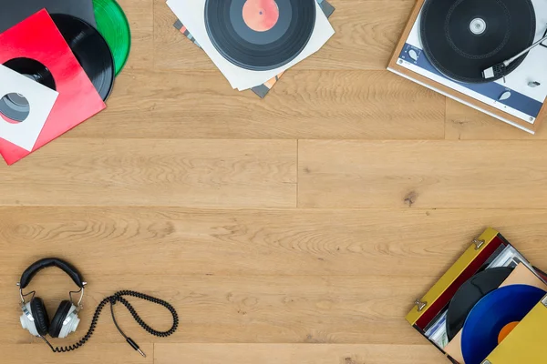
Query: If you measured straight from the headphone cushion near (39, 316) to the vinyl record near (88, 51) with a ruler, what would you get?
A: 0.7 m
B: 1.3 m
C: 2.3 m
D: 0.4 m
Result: A
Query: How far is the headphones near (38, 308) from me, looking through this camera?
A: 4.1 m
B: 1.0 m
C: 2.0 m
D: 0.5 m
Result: C
